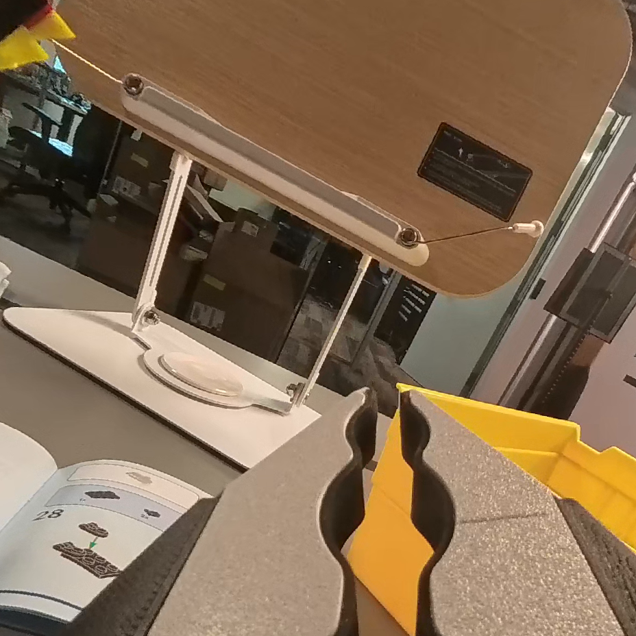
| depth at the point at (398, 593) | 24.1 cm |
| estimated 3D distance, the point at (160, 449) to the point at (184, 342) | 20.4 cm |
| camera range to the point at (378, 160) | 39.8 cm |
| est. distance the point at (378, 160) to the point at (398, 593) | 27.9 cm |
| proximity winner the point at (184, 342) vs the point at (160, 449) | the point at (160, 449) |
| est. distance the point at (200, 297) to the point at (35, 512) | 273.1 cm |
| the point at (469, 586) depth estimate | 7.0 cm |
